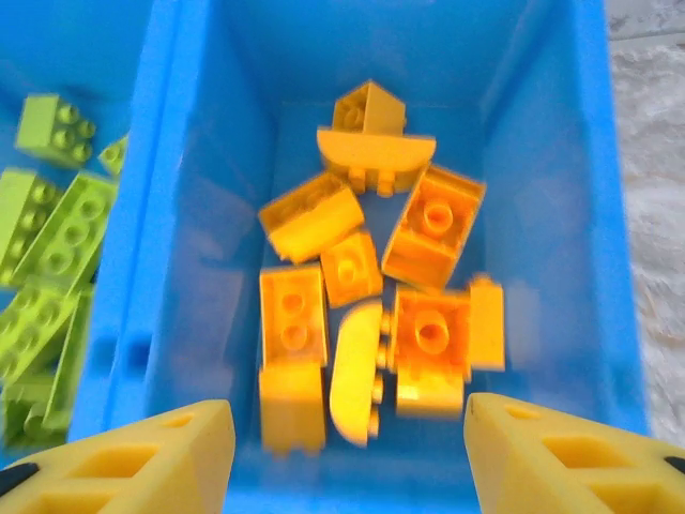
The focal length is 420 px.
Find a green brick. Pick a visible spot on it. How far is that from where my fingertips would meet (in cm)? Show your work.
Where the fingertips would meet: at (348, 415), depth: about 9.3 cm
Green brick: at (54, 134), depth: about 23.5 cm
Forward = object depth - fingertip depth = 23.5 - 9.3 = 14.2 cm
Right of the fingertips: about -16.6 cm
Down from the fingertips: about -10.5 cm
Total distance = sqrt(forward^2 + right^2 + down^2) = sqrt(14.2^2 + (-16.6)^2 + (-10.5)^2) = 24.2 cm
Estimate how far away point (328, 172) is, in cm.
22.4
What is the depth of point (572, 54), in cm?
14.8
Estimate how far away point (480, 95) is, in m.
0.242
